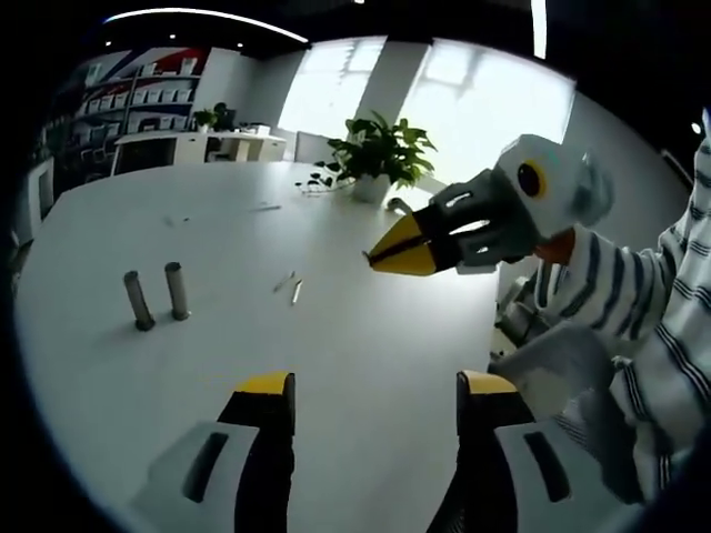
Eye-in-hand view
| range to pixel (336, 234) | 522 millimetres. |
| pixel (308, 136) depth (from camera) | 1453 millimetres. |
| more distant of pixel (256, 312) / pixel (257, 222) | Pixel (257, 222). |
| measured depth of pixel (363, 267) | 443 millimetres. |
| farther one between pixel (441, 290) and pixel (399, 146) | Pixel (399, 146). |
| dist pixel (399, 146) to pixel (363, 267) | 583 millimetres. |
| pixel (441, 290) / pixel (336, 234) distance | 260 millimetres. |
